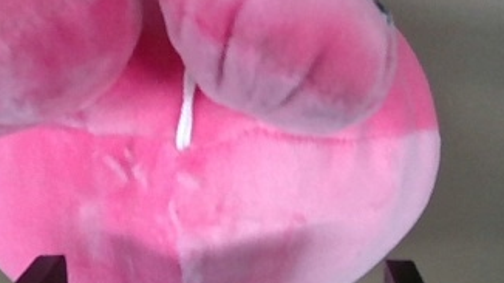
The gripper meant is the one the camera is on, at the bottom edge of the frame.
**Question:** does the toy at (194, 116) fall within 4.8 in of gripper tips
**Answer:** yes

